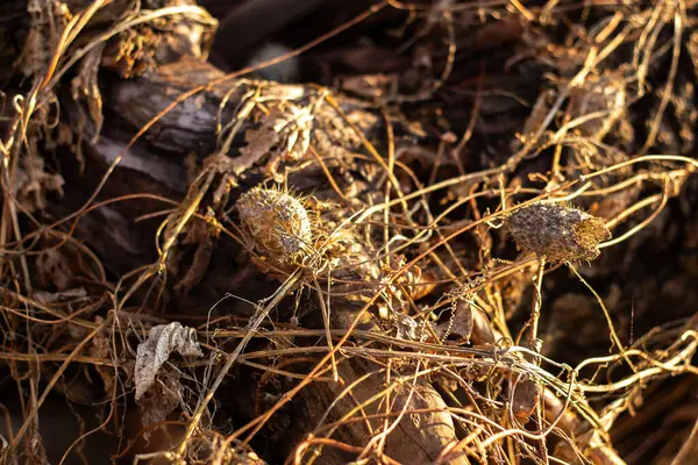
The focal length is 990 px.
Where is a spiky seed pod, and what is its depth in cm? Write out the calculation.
Position in the image: (557, 231)
Opposite edges: (506, 223), (607, 238)
Size in the image = sqrt((607 - 506)**2 + (238 - 223)**2) = 102 px
Physical size ~ 4.2 cm
Depth = focal length * physical size / size in the image = 990 * 4.2 / 102 = 40.8 cm
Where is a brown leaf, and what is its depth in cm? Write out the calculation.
Position in the image: (162, 352)
Opposite edges: (135, 379), (192, 328)
Size in the image = sqrt((192 - 135)**2 + (379 - 328)**2) = 76 px
Physical size ~ 3.3 cm
Depth = focal length * physical size / size in the image = 990 * 3.3 / 76 = 43.0 cm
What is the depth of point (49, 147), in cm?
51.0
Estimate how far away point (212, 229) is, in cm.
47.4
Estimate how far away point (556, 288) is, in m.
0.555
